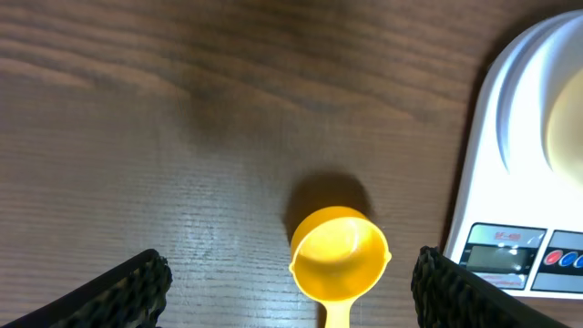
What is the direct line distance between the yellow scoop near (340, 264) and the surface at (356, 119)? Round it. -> Looks like 11 cm.
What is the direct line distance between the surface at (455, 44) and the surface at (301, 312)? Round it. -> Looks like 23 cm.
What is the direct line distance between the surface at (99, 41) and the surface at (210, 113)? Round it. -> Looks like 8 cm.
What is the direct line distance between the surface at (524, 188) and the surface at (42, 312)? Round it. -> Looks like 27 cm.
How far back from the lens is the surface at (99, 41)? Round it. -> Roughly 18 cm from the viewpoint.
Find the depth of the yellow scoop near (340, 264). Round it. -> The yellow scoop near (340, 264) sits about 22 cm away.
